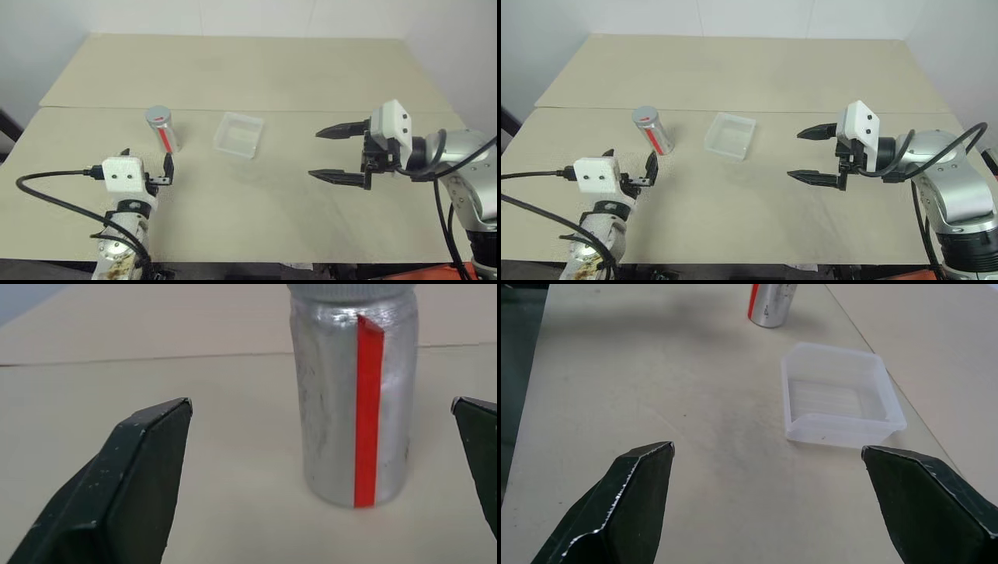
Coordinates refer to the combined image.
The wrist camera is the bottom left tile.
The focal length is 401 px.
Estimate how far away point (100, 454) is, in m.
0.069
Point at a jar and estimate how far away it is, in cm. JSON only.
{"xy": [355, 399], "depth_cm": 15.4}
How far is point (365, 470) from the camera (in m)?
0.170
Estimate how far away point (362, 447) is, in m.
0.164
